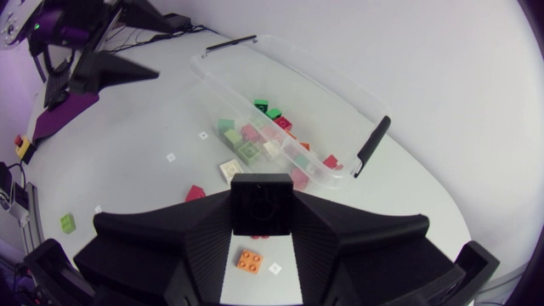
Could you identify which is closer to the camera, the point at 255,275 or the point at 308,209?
the point at 308,209

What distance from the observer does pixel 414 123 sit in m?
0.410

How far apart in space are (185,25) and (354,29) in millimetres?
784

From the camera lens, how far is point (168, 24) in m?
0.194

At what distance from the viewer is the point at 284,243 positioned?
283 millimetres

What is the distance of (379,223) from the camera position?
0.043 m

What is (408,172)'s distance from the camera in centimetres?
39.7

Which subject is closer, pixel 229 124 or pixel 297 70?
pixel 229 124

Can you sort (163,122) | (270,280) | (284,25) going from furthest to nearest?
(284,25)
(163,122)
(270,280)

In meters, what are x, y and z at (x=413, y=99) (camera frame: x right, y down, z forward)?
(0.386, -0.112, 0.382)

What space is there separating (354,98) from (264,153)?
0.172 meters

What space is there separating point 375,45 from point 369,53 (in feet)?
0.102

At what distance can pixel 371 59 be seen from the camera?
414 mm

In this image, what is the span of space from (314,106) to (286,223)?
294mm

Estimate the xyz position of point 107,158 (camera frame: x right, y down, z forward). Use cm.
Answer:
(-35.1, 3.4, 32.8)

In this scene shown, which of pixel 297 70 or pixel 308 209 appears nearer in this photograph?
pixel 308 209

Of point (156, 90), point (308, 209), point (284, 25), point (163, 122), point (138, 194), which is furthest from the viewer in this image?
point (284, 25)

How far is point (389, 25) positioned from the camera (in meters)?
0.325

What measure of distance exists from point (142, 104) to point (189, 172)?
26.4cm

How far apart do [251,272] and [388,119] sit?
0.287 meters

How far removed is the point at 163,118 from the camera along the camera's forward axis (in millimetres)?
416

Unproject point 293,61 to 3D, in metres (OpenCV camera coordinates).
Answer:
(0.055, -0.154, 0.339)

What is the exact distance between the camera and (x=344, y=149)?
343mm
